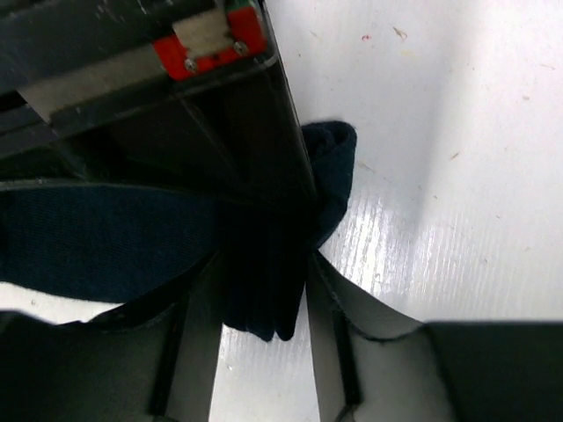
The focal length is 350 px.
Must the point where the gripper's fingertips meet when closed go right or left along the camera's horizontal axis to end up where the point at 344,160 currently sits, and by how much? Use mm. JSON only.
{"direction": "right", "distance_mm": 32}

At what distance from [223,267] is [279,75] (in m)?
0.078

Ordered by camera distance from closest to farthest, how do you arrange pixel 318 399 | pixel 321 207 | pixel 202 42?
pixel 202 42, pixel 318 399, pixel 321 207

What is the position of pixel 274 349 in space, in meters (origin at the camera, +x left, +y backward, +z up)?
(0.003, -0.165, -0.066)

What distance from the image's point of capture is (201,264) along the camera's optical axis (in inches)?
4.70

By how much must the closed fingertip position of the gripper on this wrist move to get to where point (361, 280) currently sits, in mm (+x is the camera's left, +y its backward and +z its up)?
(-44, -11, -13)

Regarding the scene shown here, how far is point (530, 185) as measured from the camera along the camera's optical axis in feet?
0.505

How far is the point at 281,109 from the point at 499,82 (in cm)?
11.7

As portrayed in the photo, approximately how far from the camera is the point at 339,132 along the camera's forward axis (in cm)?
14.5

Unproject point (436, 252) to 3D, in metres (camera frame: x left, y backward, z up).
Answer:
(-0.072, -0.158, -0.018)

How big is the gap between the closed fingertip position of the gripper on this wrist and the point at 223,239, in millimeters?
22

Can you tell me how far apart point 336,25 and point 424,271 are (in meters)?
0.117

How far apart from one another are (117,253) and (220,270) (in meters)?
0.064

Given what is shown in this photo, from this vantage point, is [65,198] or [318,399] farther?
[65,198]

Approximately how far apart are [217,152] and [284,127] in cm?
2.2

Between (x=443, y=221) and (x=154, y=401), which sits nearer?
(x=154, y=401)

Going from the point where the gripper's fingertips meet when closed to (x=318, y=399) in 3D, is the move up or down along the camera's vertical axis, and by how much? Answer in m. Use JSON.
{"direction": "down", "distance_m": 0.033}

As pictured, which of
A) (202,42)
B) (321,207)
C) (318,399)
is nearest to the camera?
(202,42)

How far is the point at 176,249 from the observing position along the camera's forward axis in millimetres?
159

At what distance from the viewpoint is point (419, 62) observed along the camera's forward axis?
149 mm

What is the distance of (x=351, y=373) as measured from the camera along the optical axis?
5.3cm

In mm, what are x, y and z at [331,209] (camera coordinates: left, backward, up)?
(-21, -141, 1)

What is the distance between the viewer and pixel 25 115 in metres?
0.074

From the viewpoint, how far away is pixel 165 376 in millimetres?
68

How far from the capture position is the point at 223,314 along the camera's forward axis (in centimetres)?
13.1

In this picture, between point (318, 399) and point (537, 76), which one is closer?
point (318, 399)

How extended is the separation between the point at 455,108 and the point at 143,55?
13.6 centimetres
